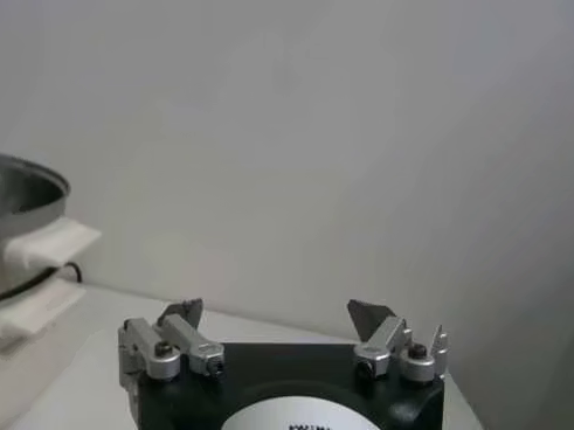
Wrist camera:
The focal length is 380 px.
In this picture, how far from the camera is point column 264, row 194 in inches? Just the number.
22.8

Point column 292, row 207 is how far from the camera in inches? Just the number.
23.0

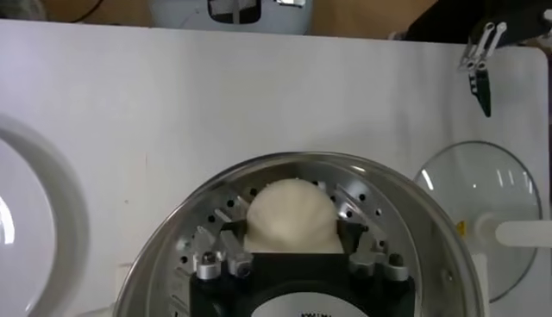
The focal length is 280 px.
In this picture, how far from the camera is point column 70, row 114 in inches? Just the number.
14.8

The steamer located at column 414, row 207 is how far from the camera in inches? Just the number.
10.1

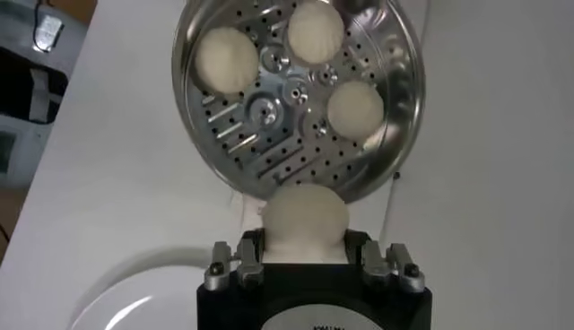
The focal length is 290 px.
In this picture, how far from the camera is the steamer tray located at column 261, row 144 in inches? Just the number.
15.0

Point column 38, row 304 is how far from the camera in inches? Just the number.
16.9

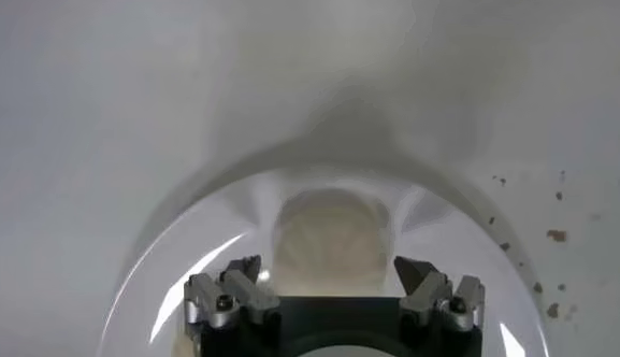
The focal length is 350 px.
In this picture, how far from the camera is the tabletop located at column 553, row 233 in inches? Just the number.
10.3

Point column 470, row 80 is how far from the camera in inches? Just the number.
10.5

